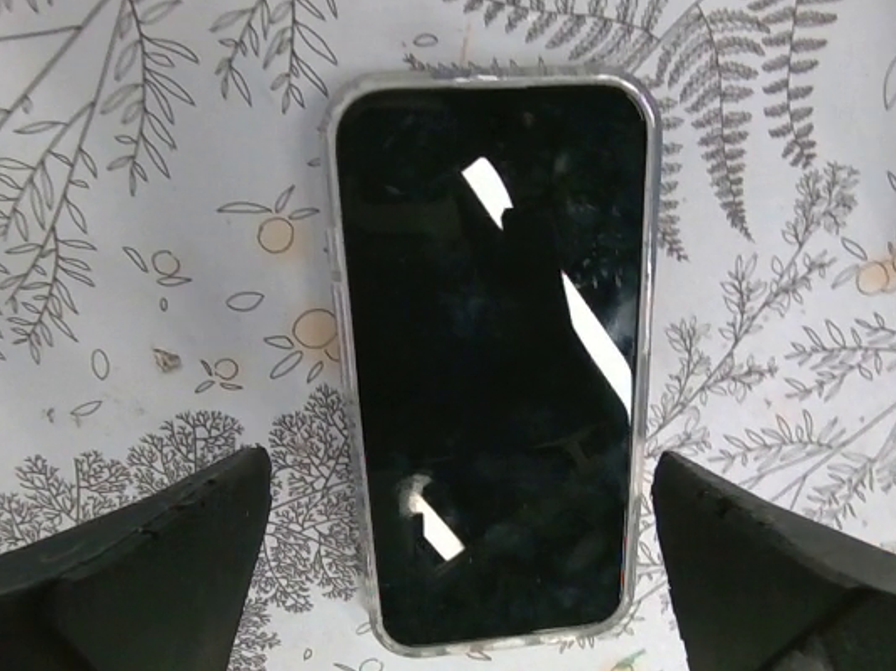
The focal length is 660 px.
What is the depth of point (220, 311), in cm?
15.8
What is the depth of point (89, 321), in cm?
15.4
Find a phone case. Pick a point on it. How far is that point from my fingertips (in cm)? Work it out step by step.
Where the fingertips would meet: at (457, 467), depth ≈ 14.9 cm
Phone case: at (573, 74), depth ≈ 14.5 cm
Ahead = object depth - fingertip depth = 14.5 - 14.9 = -0.4 cm
Right of the fingertips ≈ 2.6 cm
Down from the fingertips ≈ -8.8 cm
Straight-line distance = √(ahead² + right² + down²) = √((-0.4)² + 2.6² + (-8.8)²) = 9.2 cm
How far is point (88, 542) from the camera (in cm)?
8.9
